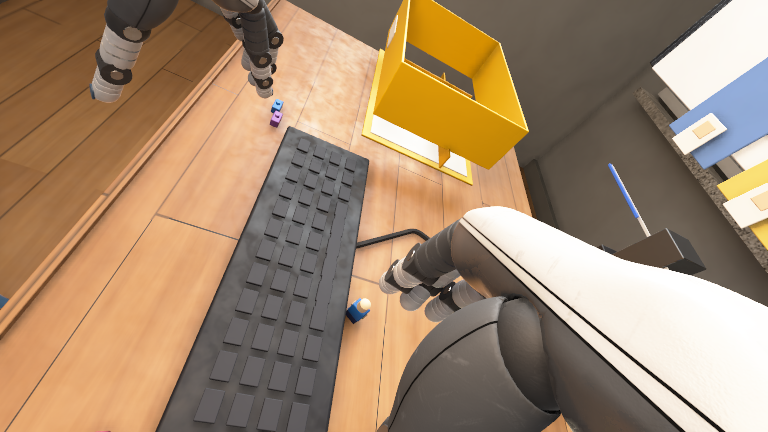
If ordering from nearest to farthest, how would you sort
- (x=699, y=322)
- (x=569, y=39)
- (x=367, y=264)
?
(x=699, y=322) < (x=367, y=264) < (x=569, y=39)

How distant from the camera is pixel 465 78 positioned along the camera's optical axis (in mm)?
2224

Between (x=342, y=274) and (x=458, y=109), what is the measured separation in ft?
1.480

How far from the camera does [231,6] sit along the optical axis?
29.8 cm

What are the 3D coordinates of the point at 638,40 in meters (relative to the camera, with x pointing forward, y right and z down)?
(1.953, 1.529, -1.054)

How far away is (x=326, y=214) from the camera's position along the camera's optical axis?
598 millimetres

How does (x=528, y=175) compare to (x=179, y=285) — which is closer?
(x=179, y=285)

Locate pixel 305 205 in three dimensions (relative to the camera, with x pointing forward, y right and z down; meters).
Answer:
(0.588, -0.142, -0.019)

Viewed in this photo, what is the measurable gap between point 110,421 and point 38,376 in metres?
0.087

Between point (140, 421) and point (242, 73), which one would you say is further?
point (242, 73)

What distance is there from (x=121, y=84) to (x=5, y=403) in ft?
1.098

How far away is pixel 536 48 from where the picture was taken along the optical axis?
6.683ft

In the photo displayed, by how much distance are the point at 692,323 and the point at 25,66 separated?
2.028m

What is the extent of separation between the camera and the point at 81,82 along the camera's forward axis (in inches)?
53.79

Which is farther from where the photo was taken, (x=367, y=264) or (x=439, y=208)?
(x=439, y=208)

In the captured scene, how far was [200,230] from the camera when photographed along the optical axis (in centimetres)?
50.1

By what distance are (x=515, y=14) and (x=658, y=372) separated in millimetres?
2317

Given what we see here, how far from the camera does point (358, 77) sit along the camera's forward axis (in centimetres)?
95.3

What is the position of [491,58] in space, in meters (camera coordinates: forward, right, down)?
(1.068, 0.353, -0.518)

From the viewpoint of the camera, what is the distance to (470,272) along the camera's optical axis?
141 millimetres

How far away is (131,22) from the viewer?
0.269 m

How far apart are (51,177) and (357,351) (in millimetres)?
1310

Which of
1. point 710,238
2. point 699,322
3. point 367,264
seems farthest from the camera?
point 710,238
